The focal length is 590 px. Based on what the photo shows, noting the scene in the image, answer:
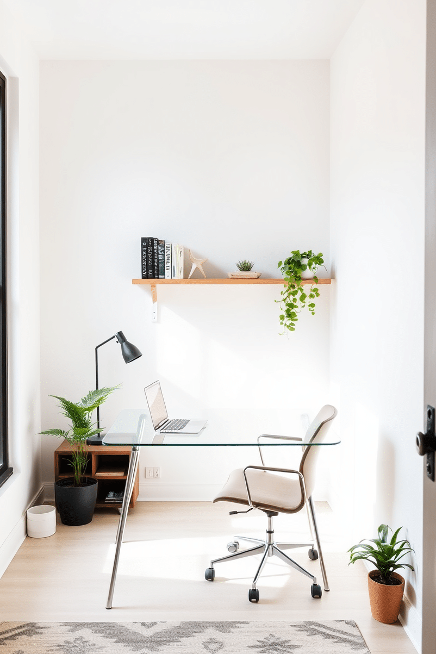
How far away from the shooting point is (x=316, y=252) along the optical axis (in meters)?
3.94

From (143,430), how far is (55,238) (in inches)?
68.8

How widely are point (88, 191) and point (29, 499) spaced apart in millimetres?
2008

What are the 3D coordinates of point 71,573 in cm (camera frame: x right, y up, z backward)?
(-72, -122, -285)

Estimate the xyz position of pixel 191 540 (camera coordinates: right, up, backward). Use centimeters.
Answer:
(-15, -120, -327)

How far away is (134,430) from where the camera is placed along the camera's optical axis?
270cm

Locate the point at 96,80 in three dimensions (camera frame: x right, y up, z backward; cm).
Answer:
(-80, 162, -386)

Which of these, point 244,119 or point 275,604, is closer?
point 275,604

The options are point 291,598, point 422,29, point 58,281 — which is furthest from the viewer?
point 58,281

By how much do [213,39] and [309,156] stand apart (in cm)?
95

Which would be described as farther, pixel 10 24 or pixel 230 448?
pixel 230 448

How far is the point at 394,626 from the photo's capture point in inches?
95.4

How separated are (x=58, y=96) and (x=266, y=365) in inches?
88.4

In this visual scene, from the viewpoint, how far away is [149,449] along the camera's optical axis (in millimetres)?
3939

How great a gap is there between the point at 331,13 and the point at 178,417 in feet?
7.72

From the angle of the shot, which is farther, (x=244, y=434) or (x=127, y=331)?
(x=127, y=331)

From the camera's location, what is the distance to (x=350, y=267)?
3395 millimetres

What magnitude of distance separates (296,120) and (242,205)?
2.17ft

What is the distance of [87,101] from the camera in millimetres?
3860

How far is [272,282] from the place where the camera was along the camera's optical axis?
12.3 feet

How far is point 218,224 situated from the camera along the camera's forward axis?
12.9 feet

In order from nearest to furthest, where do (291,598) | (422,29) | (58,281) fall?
(422,29) → (291,598) → (58,281)

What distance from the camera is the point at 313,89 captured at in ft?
12.8
